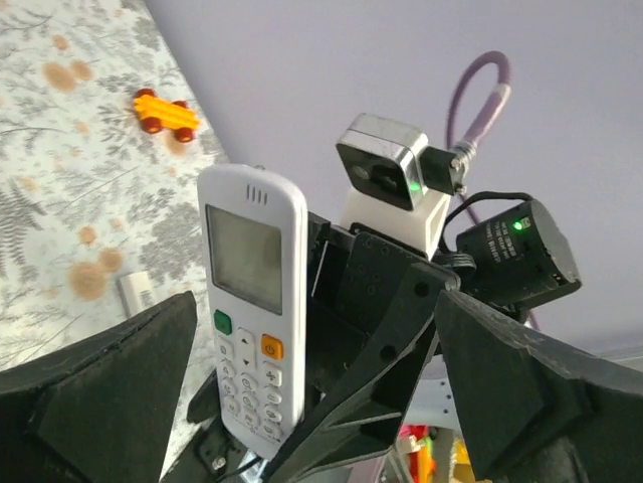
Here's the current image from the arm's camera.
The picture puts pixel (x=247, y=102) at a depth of 77 cm.
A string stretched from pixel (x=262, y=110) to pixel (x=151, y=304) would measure 40 cm.
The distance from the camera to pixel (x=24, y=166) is 47 cm.
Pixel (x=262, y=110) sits 77 cm from the camera.
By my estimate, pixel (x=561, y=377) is 8 cm from the camera.
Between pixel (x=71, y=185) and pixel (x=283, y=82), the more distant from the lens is pixel (x=283, y=82).
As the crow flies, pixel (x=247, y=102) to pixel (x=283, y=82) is 8 cm.
